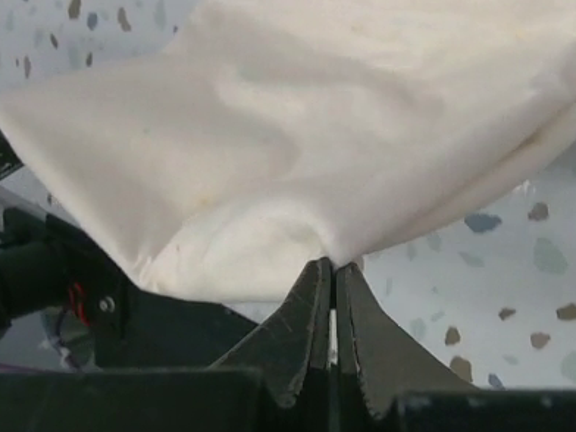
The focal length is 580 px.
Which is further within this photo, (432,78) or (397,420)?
(432,78)

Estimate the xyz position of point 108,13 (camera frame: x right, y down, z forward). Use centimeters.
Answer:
(-13.8, -15.6, 45.3)

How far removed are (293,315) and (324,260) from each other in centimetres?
4.2

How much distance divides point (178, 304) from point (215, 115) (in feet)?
0.772

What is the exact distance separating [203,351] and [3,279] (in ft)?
0.603

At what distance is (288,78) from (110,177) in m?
0.106

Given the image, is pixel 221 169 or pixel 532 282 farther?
pixel 532 282

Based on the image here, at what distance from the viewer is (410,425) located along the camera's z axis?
0.106 feet

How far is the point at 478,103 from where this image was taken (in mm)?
247

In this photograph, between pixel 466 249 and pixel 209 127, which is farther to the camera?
pixel 466 249

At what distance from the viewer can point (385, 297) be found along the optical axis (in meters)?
0.341

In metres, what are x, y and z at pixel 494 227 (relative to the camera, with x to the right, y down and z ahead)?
(0.105, 0.006, 0.287)

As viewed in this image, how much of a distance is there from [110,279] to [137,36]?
0.682 feet

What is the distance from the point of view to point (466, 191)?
177 millimetres

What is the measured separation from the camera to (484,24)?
10.05 inches

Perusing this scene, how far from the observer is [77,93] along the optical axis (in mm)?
262

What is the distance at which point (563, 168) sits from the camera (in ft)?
0.847

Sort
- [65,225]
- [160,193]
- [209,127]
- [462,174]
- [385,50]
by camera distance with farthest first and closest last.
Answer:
[65,225] > [385,50] > [209,127] > [160,193] > [462,174]

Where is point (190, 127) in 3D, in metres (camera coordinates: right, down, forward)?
(-0.043, -0.039, 0.259)

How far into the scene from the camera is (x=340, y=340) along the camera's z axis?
9.5 centimetres

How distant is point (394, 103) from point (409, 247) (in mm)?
93

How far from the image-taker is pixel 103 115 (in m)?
0.254

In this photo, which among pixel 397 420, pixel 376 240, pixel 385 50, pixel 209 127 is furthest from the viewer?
pixel 385 50
